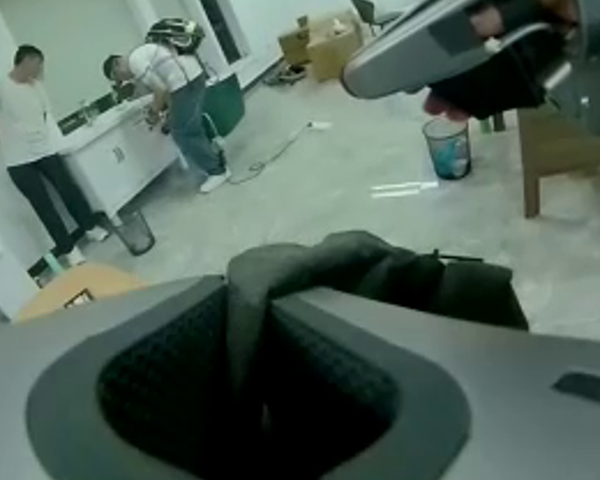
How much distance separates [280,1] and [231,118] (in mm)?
3237

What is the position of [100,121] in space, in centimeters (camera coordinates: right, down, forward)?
(-161.3, -88.2, 239.0)

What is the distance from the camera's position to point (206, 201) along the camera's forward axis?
2.324m

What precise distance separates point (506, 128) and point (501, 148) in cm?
19.5

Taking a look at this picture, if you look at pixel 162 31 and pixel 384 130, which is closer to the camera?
pixel 162 31

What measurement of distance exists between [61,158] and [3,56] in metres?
0.921

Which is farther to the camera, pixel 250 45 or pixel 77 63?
pixel 250 45

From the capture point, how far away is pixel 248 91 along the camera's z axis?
4.291 metres

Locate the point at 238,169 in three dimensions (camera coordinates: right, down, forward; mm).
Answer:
(-452, -513, 2542)

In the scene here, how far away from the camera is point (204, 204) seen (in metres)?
2.317

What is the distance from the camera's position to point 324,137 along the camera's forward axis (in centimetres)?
246.5

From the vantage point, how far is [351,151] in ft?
7.147

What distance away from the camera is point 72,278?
4.213 feet

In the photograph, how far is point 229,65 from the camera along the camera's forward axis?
4.129 metres

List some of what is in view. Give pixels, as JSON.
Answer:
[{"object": "backpack", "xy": [358, 275]}]

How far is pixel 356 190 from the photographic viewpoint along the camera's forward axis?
6.106 feet

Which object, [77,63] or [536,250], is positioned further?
[77,63]

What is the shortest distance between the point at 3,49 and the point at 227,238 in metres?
2.198
